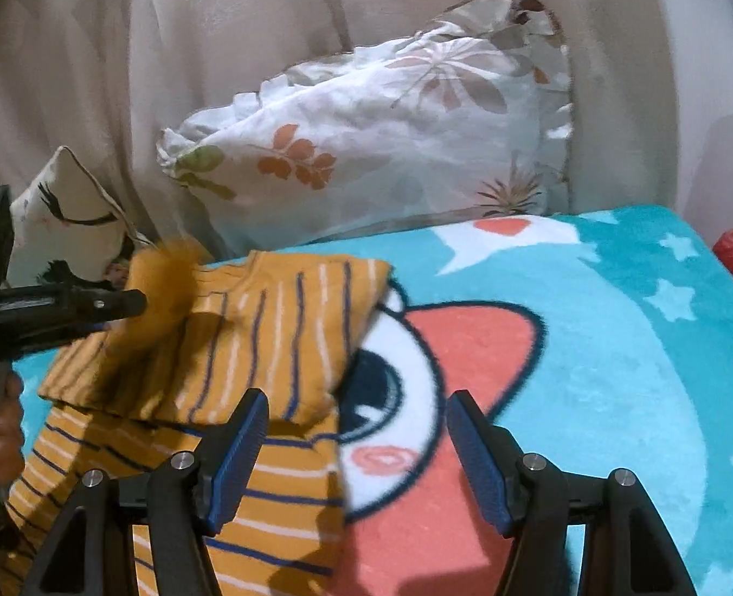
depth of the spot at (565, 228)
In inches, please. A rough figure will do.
around 12 inches
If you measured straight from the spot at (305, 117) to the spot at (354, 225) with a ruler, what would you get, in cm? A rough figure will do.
around 13 centimetres
